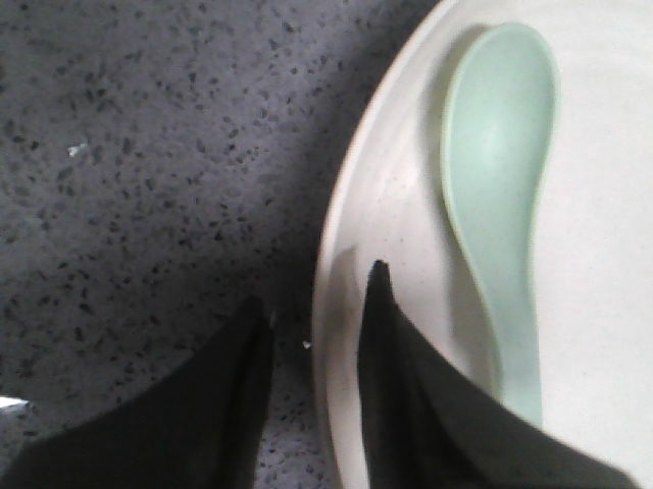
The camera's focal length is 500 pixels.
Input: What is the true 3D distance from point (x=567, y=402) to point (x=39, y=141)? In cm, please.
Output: About 17.7 cm apart.
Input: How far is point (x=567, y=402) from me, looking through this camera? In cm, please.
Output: The camera is 17.0 cm from point (x=567, y=402).
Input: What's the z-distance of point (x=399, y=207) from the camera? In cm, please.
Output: Depth: 14.3 cm.
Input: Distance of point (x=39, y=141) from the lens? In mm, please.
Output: Looks like 122 mm.
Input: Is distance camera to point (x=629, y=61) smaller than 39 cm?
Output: yes
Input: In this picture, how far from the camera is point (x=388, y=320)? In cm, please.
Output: 10.4 cm or so.
